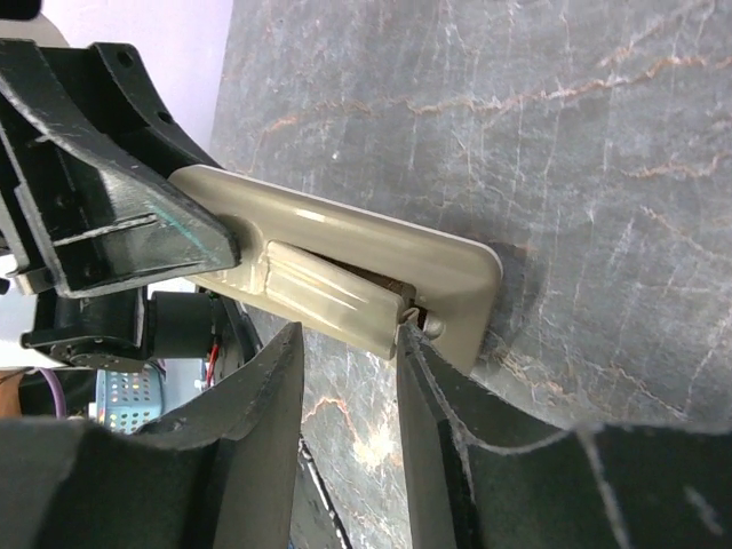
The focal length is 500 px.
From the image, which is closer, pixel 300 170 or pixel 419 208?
pixel 419 208

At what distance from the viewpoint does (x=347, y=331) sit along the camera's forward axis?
0.164 meters

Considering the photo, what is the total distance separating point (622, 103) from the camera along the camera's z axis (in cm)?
13.4

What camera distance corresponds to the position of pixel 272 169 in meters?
0.386

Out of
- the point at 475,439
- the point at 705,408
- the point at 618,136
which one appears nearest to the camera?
the point at 475,439

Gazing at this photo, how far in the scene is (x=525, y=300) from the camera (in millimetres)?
159

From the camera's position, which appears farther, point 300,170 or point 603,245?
point 300,170

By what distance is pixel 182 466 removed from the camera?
0.045 m

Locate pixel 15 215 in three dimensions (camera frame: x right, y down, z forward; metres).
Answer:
(-0.141, -0.024, 0.194)

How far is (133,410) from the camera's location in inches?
28.41

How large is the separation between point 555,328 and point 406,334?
0.049 m

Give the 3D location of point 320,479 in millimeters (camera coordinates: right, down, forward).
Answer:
(-26, 116, 277)

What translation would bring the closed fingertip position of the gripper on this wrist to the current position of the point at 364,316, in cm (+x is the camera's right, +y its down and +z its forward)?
(0.5, -0.4, 1.0)

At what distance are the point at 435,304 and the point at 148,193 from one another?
0.110 meters

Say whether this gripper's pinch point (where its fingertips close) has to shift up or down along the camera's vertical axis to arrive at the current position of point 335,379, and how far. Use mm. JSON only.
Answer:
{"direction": "down", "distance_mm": 40}

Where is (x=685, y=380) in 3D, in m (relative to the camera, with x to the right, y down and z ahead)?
(0.074, 0.025, 0.116)

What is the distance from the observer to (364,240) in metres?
0.160

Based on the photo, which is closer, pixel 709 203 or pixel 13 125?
pixel 709 203

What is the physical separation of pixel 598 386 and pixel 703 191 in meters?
0.055

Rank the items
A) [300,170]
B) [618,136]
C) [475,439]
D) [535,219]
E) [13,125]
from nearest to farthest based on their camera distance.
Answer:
[475,439] → [618,136] → [535,219] → [13,125] → [300,170]

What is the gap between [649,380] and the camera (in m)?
0.123

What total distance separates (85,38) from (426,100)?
0.548 meters

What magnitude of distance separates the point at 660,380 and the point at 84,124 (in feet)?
0.677

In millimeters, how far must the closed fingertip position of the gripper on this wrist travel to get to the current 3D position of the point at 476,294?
41

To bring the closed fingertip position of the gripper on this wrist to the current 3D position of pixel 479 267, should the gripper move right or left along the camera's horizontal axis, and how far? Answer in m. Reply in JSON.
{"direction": "right", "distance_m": 0.040}

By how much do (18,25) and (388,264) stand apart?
7.59 inches

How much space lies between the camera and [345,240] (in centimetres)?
16.3
